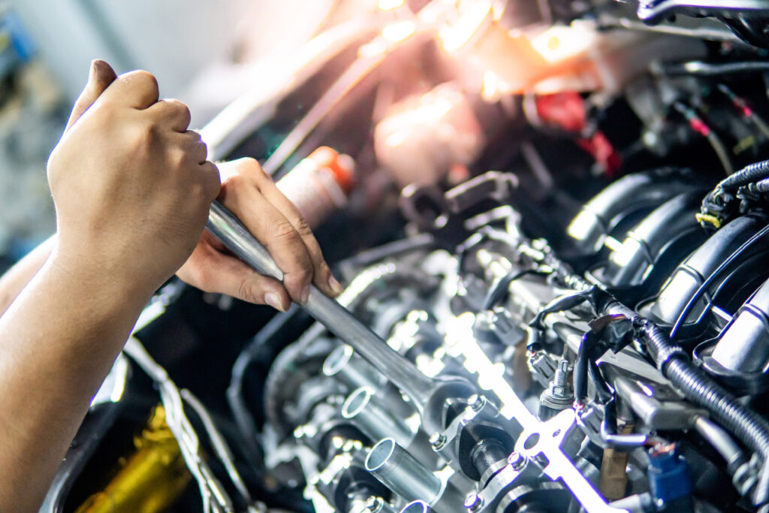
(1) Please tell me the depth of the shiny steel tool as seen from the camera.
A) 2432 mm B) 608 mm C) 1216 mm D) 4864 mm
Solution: B
